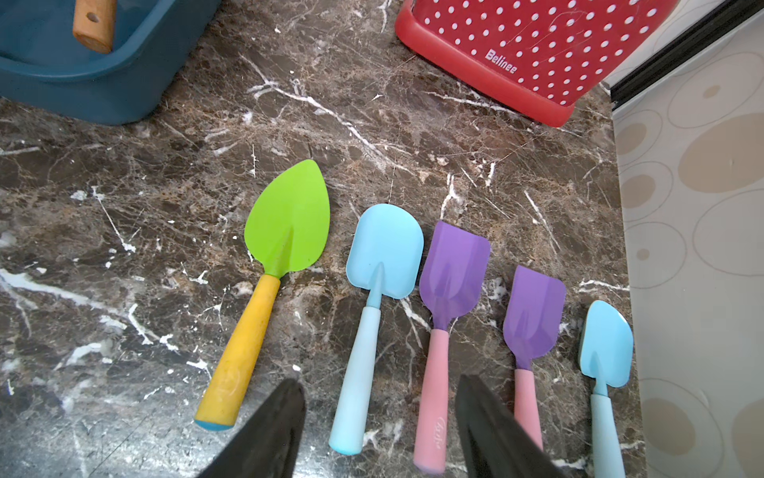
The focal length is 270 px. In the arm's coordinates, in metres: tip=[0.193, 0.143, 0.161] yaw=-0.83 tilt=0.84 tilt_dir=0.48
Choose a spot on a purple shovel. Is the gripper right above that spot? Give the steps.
Purple shovel: at (460, 251)
Where the gripper would land: (333, 358)
Error right in the picture ~ 0.123 m
Error up in the picture ~ 0.098 m
Picture right, in the arm's axes = (cos(yaw), sin(yaw)) = (cos(-0.83), sin(-0.83)) = (0.675, -0.738)
Picture up, in the arm's axes = (-sin(yaw), cos(yaw)) = (0.738, 0.675)
Move = error right * picture right + error up * picture up = 0.123 * (0.675, -0.738) + 0.098 * (0.738, 0.675) = (0.155, -0.025) m
Target = tip + move = (0.193, 0.143) + (0.155, -0.025) = (0.348, 0.118) m
Length of the move = sqrt(0.155**2 + (-0.025)**2) = 0.157 m
Lined up (within 0.02 m)? 0.157 >= 0.02, so no
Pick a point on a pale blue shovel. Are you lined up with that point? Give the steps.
Pale blue shovel: at (606, 352)
Where the gripper would land: (333, 358)
Error right in the picture ~ 0.308 m
Error up in the picture ~ 0.004 m
Picture right, in the arm's axes = (cos(yaw), sin(yaw)) = (cos(-0.83), sin(-0.83)) = (0.675, -0.738)
Picture up, in the arm's axes = (-sin(yaw), cos(yaw)) = (0.738, 0.675)
Move = error right * picture right + error up * picture up = 0.308 * (0.675, -0.738) + 0.004 * (0.738, 0.675) = (0.211, -0.225) m
Target = tip + move = (0.193, 0.143) + (0.211, -0.225) = (0.404, -0.082) m
Length of the move = sqrt(0.211**2 + (-0.225)**2) = 0.308 m
Lined up (within 0.02 m)? 0.308 >= 0.02, so no
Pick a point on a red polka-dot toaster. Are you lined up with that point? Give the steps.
Red polka-dot toaster: at (531, 52)
Where the gripper would land: (333, 358)
Error right in the picture ~ 0.207 m
Error up in the picture ~ 0.321 m
Picture right, in the arm's axes = (cos(yaw), sin(yaw)) = (cos(-0.83), sin(-0.83)) = (0.675, -0.738)
Picture up, in the arm's axes = (-sin(yaw), cos(yaw)) = (0.738, 0.675)
Move = error right * picture right + error up * picture up = 0.207 * (0.675, -0.738) + 0.321 * (0.738, 0.675) = (0.377, 0.064) m
Target = tip + move = (0.193, 0.143) + (0.377, 0.064) = (0.570, 0.207) m
Length of the move = sqrt(0.377**2 + 0.064**2) = 0.382 m
Lined up (within 0.02 m)? 0.382 >= 0.02, so no
